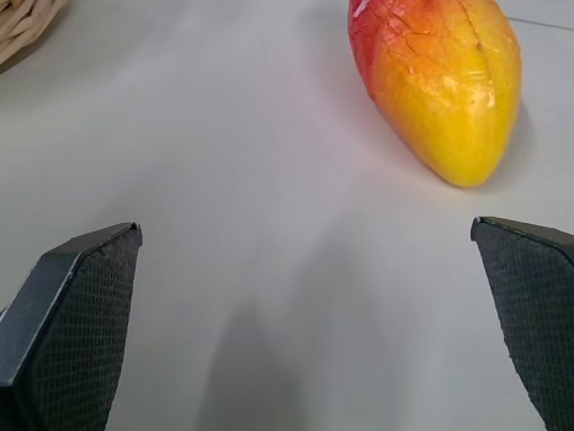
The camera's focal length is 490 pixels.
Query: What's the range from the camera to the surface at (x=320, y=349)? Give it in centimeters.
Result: about 13.3 cm
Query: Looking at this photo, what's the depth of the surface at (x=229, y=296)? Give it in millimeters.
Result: about 141 mm
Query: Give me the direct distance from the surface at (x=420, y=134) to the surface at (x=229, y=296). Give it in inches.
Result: about 3.3 in
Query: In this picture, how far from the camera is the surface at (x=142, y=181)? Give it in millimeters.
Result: about 169 mm
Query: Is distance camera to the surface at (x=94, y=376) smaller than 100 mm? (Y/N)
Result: Y
